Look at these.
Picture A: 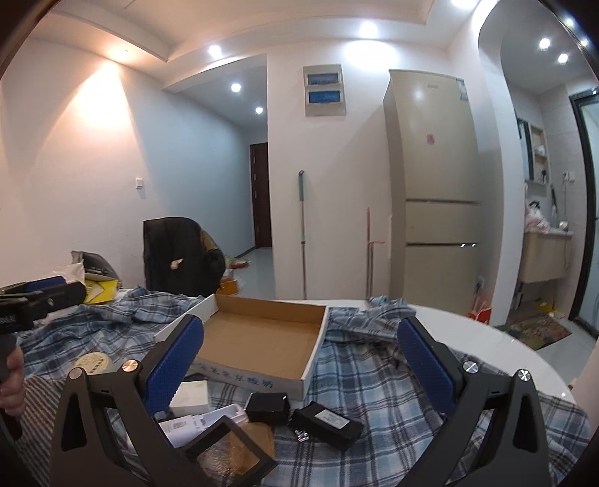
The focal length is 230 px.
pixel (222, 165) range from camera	339.7 cm
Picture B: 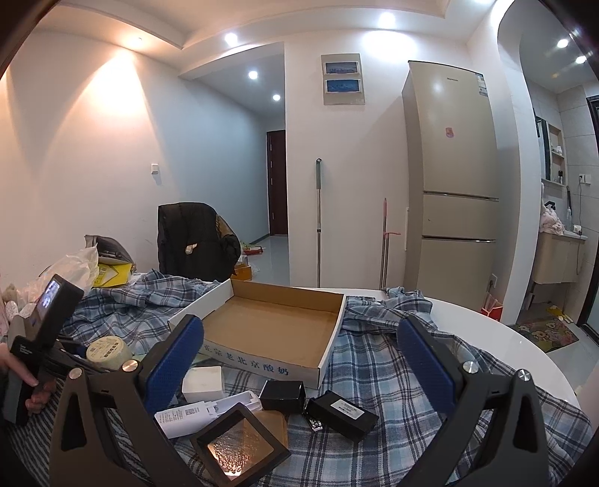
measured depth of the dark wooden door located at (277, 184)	452.8 cm
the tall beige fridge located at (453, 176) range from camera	101.7 cm
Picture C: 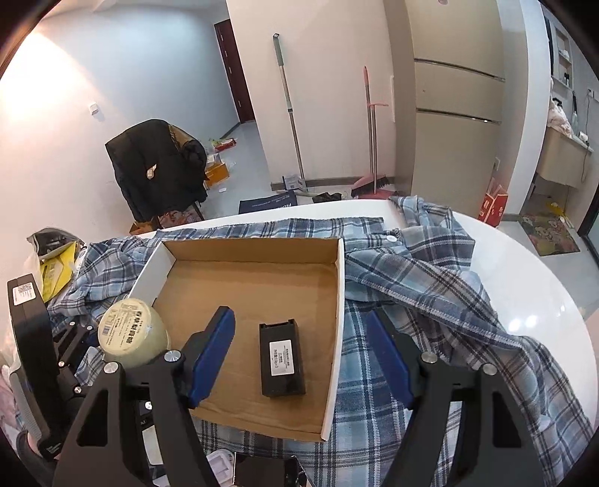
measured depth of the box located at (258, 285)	25.6 cm
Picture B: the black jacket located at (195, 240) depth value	153.3 cm
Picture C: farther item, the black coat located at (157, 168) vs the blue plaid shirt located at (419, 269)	the black coat
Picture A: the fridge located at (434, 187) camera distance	109.8 cm
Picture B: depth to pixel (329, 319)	39.0 cm
